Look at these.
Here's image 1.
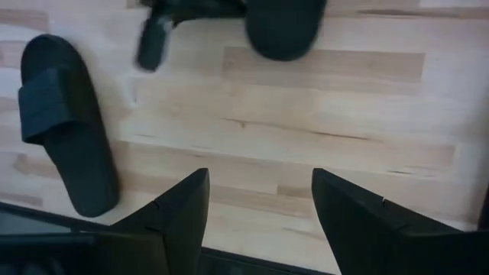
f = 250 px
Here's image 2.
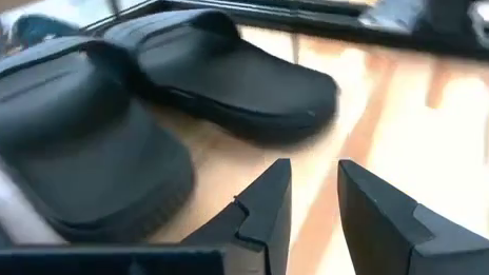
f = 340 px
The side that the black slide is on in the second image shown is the left.
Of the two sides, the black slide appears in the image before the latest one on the left.
